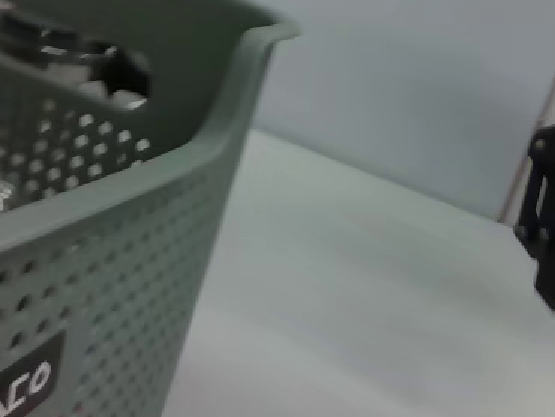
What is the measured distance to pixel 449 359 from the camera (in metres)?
0.562

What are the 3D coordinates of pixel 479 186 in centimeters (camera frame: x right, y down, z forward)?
(19.3, -2.1, 87.4)

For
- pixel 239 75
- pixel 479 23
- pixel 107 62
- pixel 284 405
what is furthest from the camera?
pixel 479 23

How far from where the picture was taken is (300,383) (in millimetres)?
486

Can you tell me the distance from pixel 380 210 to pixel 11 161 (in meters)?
0.429

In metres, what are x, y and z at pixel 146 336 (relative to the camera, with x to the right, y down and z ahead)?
(-0.045, 0.044, 0.315)

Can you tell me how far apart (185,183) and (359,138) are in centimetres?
62.4

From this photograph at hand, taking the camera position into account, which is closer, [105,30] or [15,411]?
[15,411]

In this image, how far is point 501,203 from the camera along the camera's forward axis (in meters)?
0.871

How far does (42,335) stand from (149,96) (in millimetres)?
176

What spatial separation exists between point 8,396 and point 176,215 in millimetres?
87

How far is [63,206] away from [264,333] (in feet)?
1.067

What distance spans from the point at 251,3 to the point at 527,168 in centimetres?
55.5

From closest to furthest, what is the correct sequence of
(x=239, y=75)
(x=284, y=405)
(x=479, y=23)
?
(x=239, y=75) → (x=284, y=405) → (x=479, y=23)

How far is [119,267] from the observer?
26.6cm

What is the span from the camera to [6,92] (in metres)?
0.418

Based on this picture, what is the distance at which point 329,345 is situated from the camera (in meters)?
0.535

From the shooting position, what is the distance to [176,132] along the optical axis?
0.389m

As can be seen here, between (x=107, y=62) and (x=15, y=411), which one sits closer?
(x=15, y=411)

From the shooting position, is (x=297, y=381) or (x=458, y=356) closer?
(x=297, y=381)

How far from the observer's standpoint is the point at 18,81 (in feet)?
1.363

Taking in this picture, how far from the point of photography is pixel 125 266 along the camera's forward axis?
0.885 ft

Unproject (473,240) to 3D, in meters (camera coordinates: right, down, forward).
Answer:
(0.169, 0.028, 0.791)
